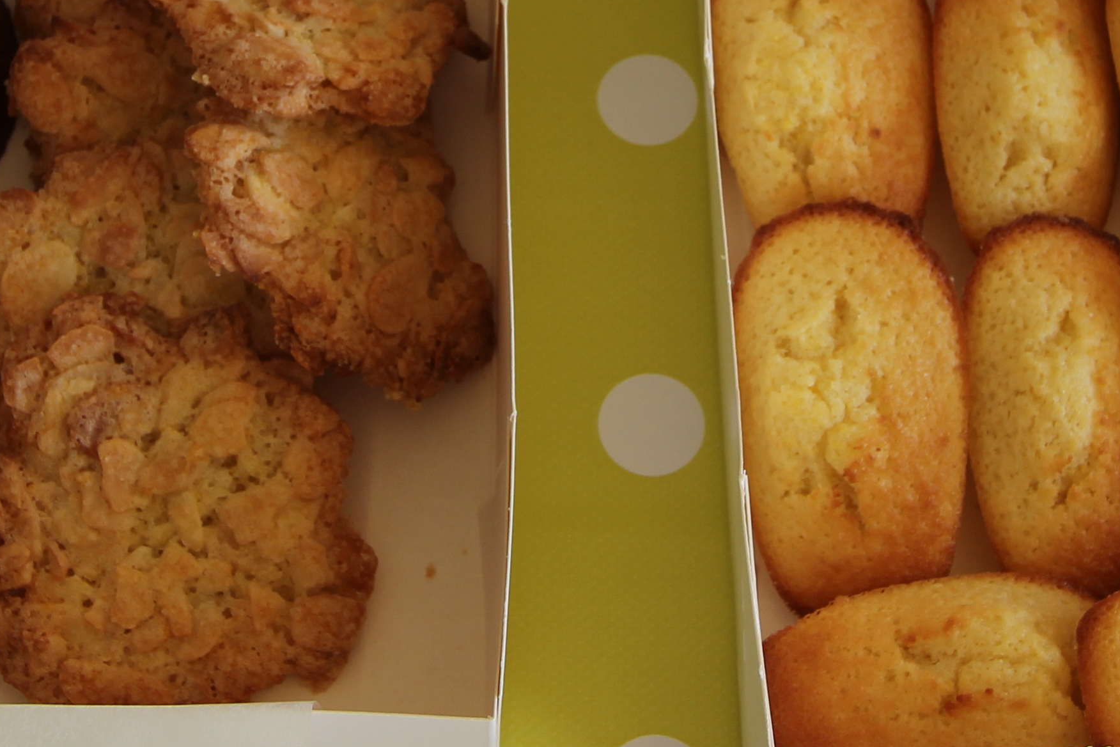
<question>How broad is the golden financier at (850, 401)?
1: 2.3 in
2: 1.6 in</question>
<answer>2: 1.6 in</answer>
<question>Can you estimate how long the golden financier at (850, 401) is?
1: 5.8 in
2: 2.7 in
3: 1.3 in
4: 12.4 in</question>
<answer>2: 2.7 in</answer>
